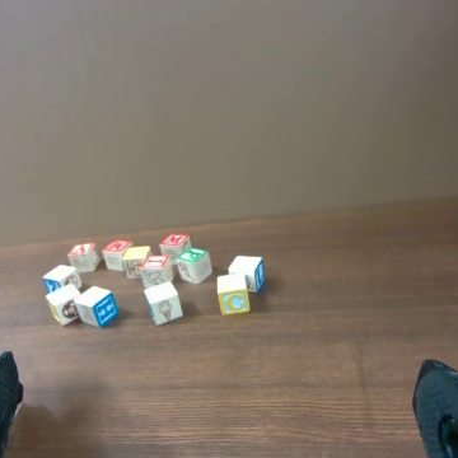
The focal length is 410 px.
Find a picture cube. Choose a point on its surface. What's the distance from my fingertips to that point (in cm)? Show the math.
Where the fingertips would meet: pixel (215, 379), depth ≈ 9.5 cm
Picture cube: pixel (162, 294), depth ≈ 43.2 cm
Forward = object depth - fingertip depth = 43.2 - 9.5 = 33.7 cm
Right of the fingertips ≈ -5.6 cm
Down from the fingertips ≈ 3.5 cm
Straight-line distance = √(forward² + right² + down²) = √(33.7² + (-5.6)² + 3.5²) = 34.3 cm
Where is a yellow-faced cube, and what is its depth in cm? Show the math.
Pixel: (233, 291)
Edges: (230, 275), (235, 313)
Span in the image = √((235 - 230)² + (313 - 275)²) = 38 px
Actual span ≈ 3.9 cm
Depth = focal length · actual span / span in the image = 410 · 3.9 / 38 = 42.1 cm
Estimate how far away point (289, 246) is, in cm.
53.9
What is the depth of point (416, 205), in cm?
58.7
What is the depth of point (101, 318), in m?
0.444
